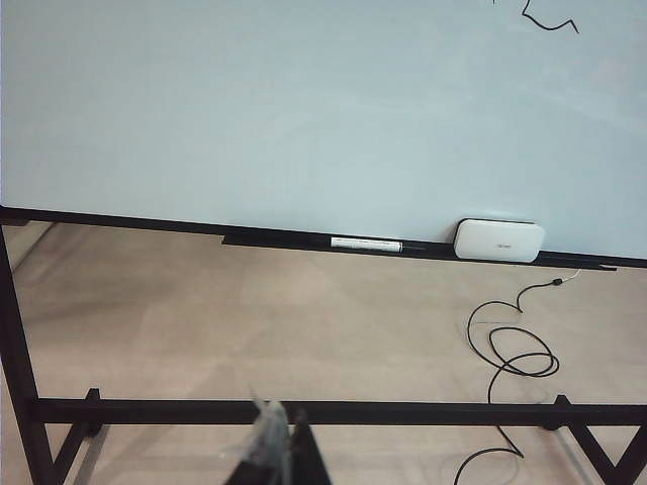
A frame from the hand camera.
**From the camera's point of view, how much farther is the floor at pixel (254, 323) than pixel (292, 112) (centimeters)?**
About 98.4 cm.

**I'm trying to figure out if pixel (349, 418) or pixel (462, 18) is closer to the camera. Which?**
Pixel (462, 18).

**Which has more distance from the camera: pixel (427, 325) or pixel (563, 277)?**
Pixel (563, 277).

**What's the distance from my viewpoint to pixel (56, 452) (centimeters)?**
About 106.3 cm.

